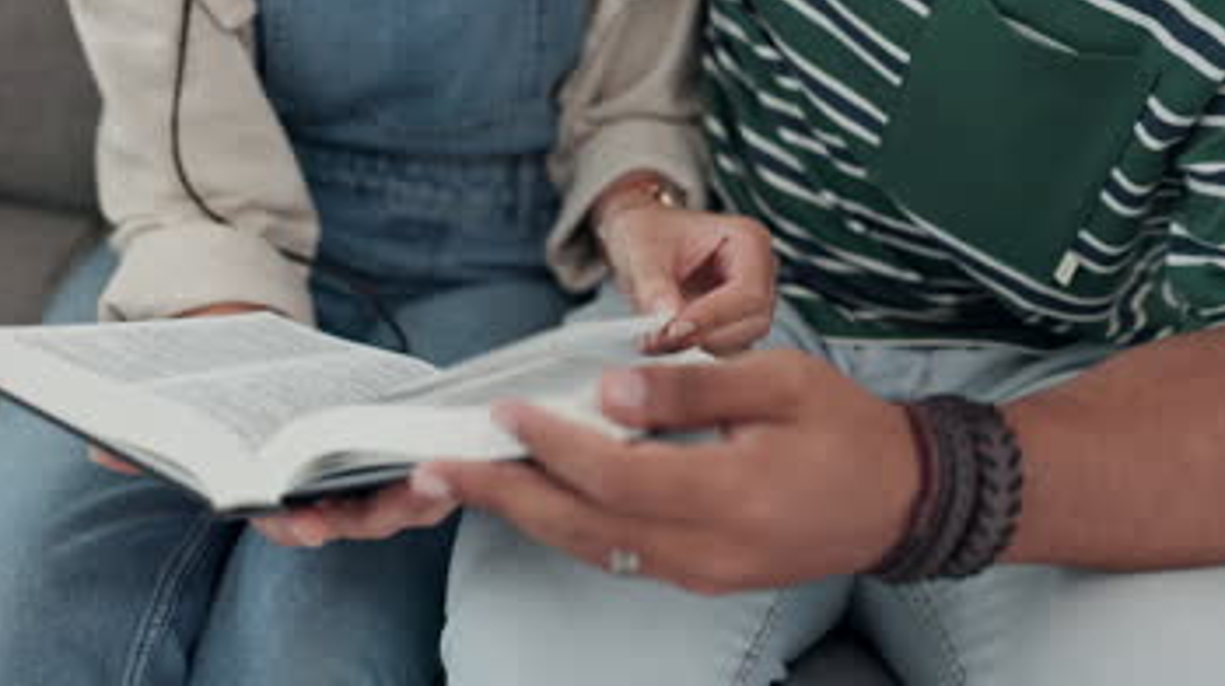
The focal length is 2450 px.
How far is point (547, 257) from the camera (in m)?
1.246
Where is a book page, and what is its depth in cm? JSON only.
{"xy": [183, 386], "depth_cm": 91.2}
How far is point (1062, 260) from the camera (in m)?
1.053
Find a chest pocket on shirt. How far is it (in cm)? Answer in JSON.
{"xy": [1006, 134], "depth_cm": 103.9}
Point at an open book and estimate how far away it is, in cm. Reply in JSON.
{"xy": [281, 400], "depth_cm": 91.5}
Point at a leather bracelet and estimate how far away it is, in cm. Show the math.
Position in the image: (957, 491)
Edges: (932, 579), (978, 404)
Size in pixels = √((978 - 932)² + (579 - 404)²) = 181 px
True size ≈ 6.6 cm
Distance from the camera = focal length × true size / size in pixels = 2450 × 6.6 / 181 = 89.3 cm
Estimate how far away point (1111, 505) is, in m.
0.926
